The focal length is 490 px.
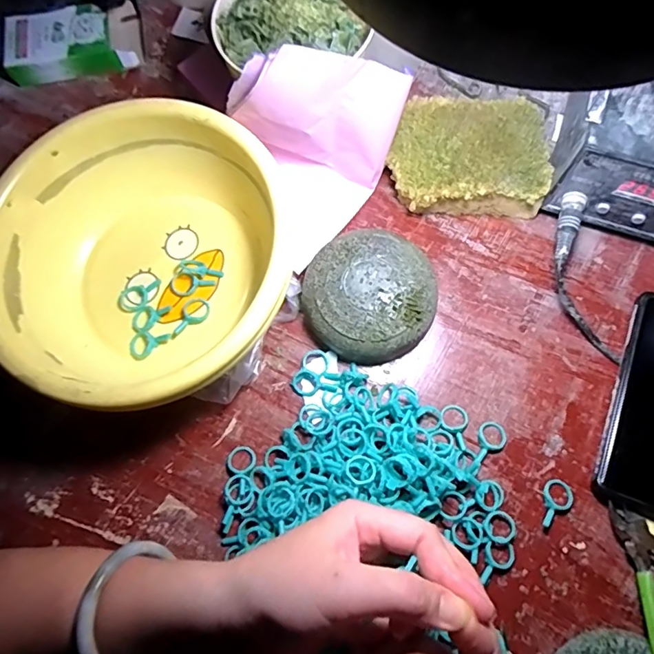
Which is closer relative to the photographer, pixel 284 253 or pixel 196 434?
pixel 284 253

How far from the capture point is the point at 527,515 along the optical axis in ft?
1.195

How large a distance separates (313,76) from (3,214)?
0.248 metres

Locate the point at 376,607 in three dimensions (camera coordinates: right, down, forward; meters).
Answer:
(0.022, 0.125, 0.219)

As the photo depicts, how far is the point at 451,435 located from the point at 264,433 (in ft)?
0.479

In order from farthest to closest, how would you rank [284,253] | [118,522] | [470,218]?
[470,218]
[118,522]
[284,253]

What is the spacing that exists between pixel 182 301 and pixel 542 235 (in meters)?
0.310

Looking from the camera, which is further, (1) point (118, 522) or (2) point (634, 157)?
(1) point (118, 522)

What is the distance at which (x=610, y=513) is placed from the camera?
35.7 cm

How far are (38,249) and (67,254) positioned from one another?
0.076 ft

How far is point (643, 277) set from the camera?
15.94 inches

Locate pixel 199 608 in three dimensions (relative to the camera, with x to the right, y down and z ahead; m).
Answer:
(-0.062, 0.136, 0.236)

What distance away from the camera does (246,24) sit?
341mm

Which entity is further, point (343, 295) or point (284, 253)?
point (343, 295)

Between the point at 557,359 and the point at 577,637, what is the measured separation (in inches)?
7.74

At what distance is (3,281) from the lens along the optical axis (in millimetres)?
358

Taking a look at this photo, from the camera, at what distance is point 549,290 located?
40.8cm

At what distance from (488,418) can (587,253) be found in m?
0.167

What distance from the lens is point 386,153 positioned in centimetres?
40.8

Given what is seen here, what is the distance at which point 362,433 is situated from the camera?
1.200 feet

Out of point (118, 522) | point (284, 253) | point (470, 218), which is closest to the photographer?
point (284, 253)

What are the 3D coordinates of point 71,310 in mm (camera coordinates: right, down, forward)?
(-208, -14, 399)

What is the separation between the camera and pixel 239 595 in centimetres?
23.2
